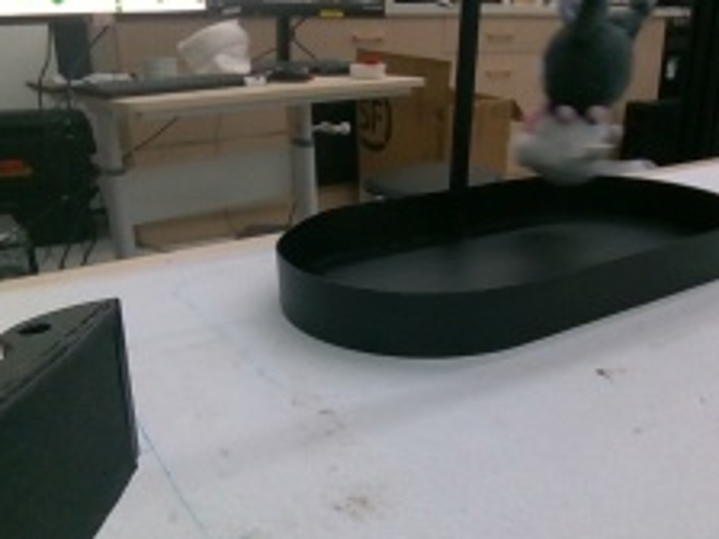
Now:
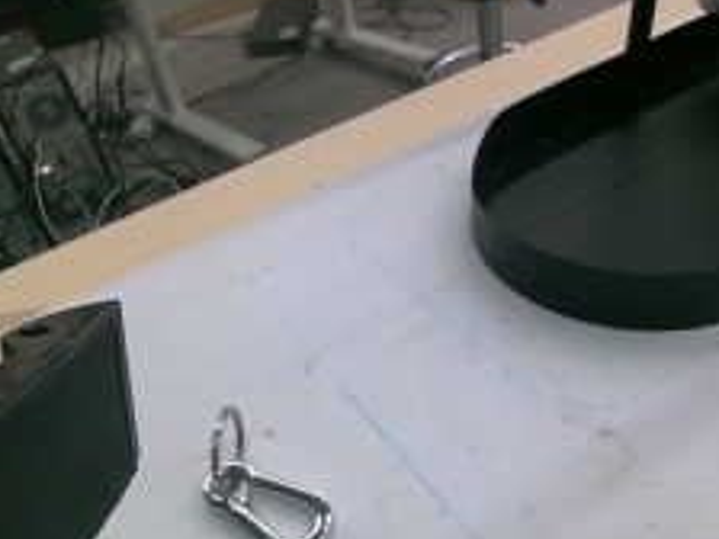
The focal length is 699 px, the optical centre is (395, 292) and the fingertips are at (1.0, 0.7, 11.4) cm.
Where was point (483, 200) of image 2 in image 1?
[293, 262]
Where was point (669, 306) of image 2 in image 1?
[412, 329]
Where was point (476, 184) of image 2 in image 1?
[286, 250]
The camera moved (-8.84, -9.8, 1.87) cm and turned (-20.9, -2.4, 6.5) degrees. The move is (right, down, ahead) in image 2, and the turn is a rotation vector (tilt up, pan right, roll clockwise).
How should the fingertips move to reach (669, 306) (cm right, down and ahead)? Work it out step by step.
Same point in image 1: (412, 329)
Lens distortion: small
Without the rotation = (412, 329) rotated by (20.9, 2.4, -6.5) degrees = (432, 63)
Disparity in y = 63 − 306 = -243 px
Pixels from centre = 63 − 292 = -229 px
Depth = (focal length × move down − pixels from centre × move ahead) / disparity = (699 × (-9.8) − (-229) × 1.87) / (-243) = (-6850.2 − (-428.23)) / (-243) = -6421.97 / (-243) = 26.4 cm
Right of the camera = (x − centre x) × depth / focal length = (669 − 395) × 26.4 / 699 = 10.3 cm
Down from the camera = (y − centre y) × depth / focal length = (306 − 292) × 26.4 / 699 = 0.5 cm
From the fingertips = (right, down, depth) − fingertips = (10.3, 0.5, 26.4) − (1.0, 0.7, 11.4) = (9.3, -0.2, 15.0) cm
Would the fingertips close on that exact spot? no
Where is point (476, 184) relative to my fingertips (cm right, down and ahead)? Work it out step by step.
Same point in image 1: (286, 250)
Lens distortion: small
Without the rotation = (286, 250) rotated by (20.9, 2.4, -6.5) degrees = (288, -10)
Disparity in y = -10 − 184 = -194 px
Pixels from centre = -10 − 292 = -302 px
Depth = (focal length × move down − pixels from centre × move ahead) / disparity = (699 × (-9.8) − (-302) × 1.87) / (-194) = (-6850.2 − (-564.74)) / (-194) = -6285.46 / (-194) = 32.4 cm
Right of the camera = (x − centre x) × depth / focal length = (476 − 395) × 32.4 / 699 = 3.8 cm
Down from the camera = (y − centre y) × depth / focal length = (184 − 292) × 32.4 / 699 = -5.0 cm
From the fingertips = (right, down, depth) − fingertips = (3.8, -5.0, 32.4) − (1.0, 0.7, 11.4) = (2.8, -5.7, 21.0) cm
Would the fingertips close on that exact spot? no
